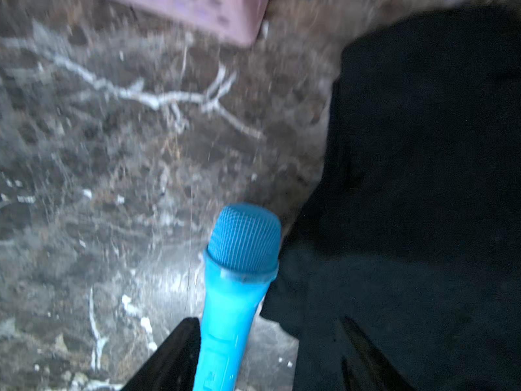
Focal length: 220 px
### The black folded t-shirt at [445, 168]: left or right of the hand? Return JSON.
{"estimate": "right"}

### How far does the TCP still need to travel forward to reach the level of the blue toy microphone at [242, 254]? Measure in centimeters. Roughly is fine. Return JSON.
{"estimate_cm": 3}

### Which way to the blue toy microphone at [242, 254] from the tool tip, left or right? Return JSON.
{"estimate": "left"}

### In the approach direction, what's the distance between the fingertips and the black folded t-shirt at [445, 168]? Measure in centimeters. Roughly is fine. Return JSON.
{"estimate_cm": 7}

